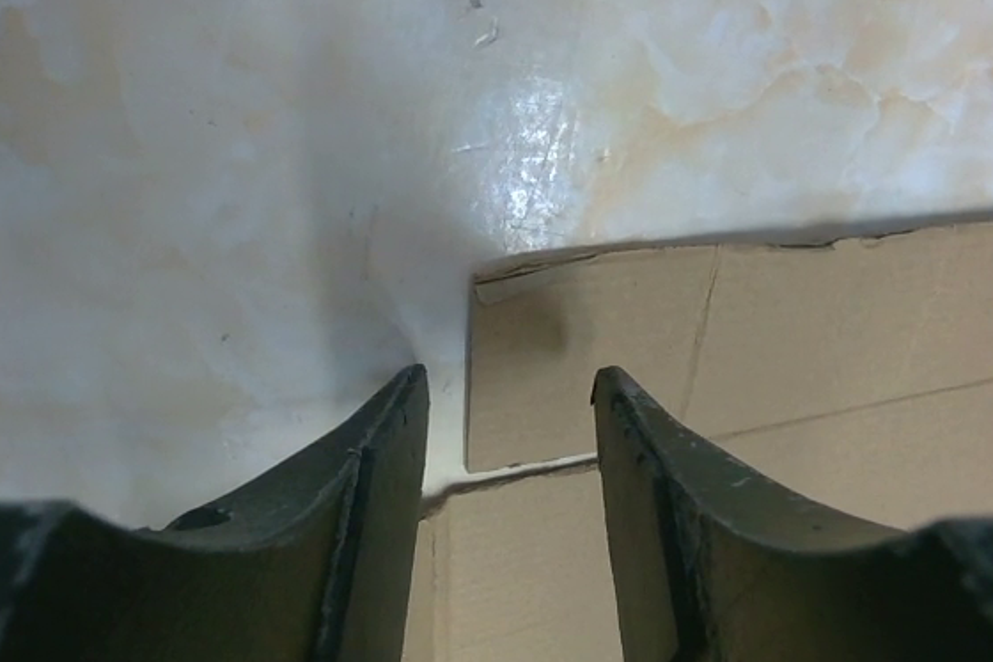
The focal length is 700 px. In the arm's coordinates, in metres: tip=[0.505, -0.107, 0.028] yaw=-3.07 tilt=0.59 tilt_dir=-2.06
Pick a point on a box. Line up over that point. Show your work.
Box: pixel (889, 375)
Spot straight below the gripper: (504, 365)
Error right in the picture ≈ 0.125 m
Error up in the picture ≈ -0.029 m
Picture right, in the arm's axes = (cos(yaw), sin(yaw)) = (cos(-3.07), sin(-3.07)) = (-0.997, -0.072)
Picture up, in the arm's axes = (-sin(yaw), cos(yaw)) = (0.072, -0.997)
Move = error right × picture right + error up × picture up = 0.125 × (-0.997, -0.072) + (-0.029) × (0.072, -0.997) = (-0.127, 0.020) m
New position = tip + move = (0.505, -0.107) + (-0.127, 0.020) = (0.378, -0.087) m
Length of the move = √((-0.127)² + 0.020²) = 0.129 m
Lined up already (within 0.02 m)? 0.129 ≥ 0.02, so no
